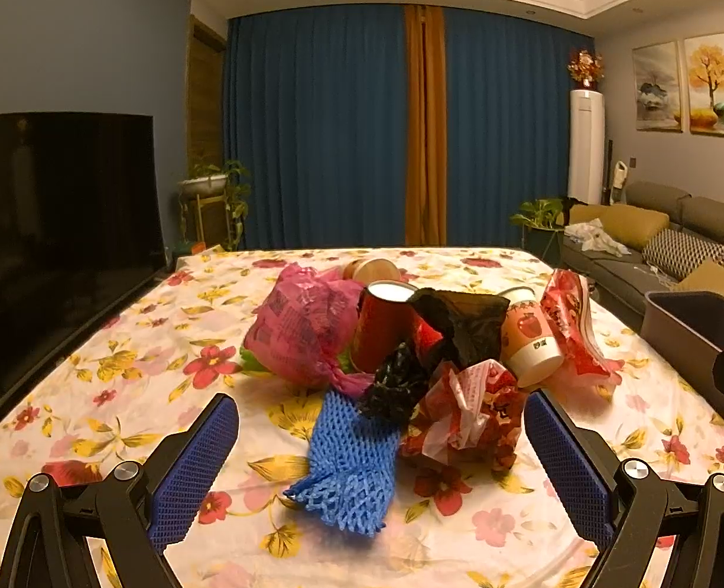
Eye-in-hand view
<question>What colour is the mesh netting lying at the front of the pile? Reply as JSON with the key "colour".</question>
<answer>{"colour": "blue"}</answer>
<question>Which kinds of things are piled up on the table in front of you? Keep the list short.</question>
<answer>Paper cups, plastic bags, crumpled wrappers, foam netting</answer>
<question>Please tell me the depth of the pink bag near (300, 328) as seen from the camera. I need it in metres. Answer in a sentence.</question>
<answer>Its depth is about 0.291 meters.</answer>
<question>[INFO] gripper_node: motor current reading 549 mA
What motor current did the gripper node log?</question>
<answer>549 mA</answer>
<question>How distant is the point at (138, 78) from the pink bag near (300, 328)? I need it in metres. Answer in a sentence.</question>
<answer>I'd say 2.061 meters.</answer>
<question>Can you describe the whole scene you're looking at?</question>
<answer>A pile of rubbish, including cups, bags and wrappers, sits on a table covered with a floral cloth, with your two gripper fingers in the foreground. Behind it is a living room with long curtains, some plants, a television on the left and a sofa with cushions on the right.</answer>
